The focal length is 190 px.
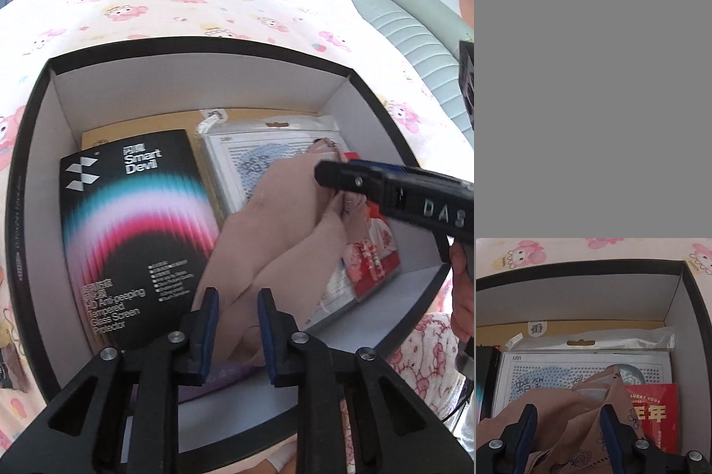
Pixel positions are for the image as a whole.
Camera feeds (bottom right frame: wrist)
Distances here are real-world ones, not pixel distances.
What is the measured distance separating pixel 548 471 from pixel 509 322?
0.174 meters

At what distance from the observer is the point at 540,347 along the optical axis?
190 mm

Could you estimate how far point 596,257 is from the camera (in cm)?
27.1

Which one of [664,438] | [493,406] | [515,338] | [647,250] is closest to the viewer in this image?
[664,438]

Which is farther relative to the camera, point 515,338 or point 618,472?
point 515,338

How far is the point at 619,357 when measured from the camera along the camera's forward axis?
6.87 inches

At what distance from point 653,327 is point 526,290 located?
14.3 cm

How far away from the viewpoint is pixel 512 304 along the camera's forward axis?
17.4cm

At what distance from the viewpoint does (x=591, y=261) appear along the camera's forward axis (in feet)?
0.456

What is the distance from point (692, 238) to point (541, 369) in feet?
1.188

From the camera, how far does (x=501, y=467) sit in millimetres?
61

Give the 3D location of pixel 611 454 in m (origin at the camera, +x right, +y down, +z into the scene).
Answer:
(0.010, 0.049, 0.084)

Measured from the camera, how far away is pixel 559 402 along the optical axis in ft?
0.443

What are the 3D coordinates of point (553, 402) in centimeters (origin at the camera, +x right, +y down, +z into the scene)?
(-3.0, 3.5, 13.5)

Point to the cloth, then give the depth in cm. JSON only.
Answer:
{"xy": [571, 410], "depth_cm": 13.6}

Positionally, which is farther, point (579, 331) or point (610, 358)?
point (579, 331)

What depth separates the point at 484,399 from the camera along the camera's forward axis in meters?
0.160

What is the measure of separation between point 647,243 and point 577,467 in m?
0.344
